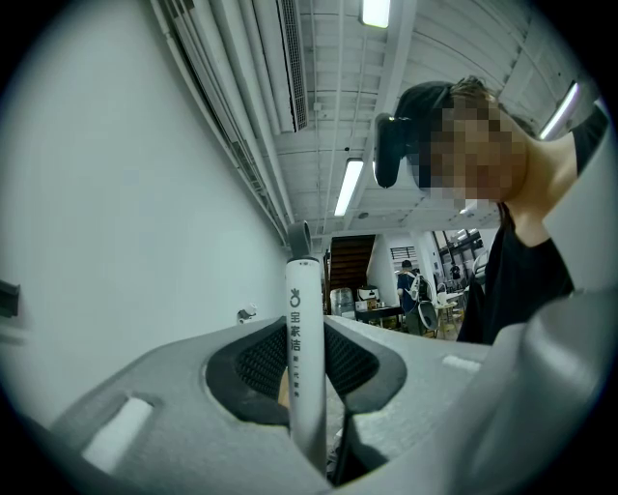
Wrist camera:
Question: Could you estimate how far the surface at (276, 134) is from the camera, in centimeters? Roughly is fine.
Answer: 122cm

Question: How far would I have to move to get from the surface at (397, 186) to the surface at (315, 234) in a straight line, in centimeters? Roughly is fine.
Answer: 215cm

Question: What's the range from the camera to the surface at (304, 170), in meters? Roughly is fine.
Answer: 2.03m

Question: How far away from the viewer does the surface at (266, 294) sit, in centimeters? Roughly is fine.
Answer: 240cm

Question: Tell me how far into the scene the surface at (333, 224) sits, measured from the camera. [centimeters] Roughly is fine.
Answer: 368cm

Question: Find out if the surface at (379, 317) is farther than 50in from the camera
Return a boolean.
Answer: true

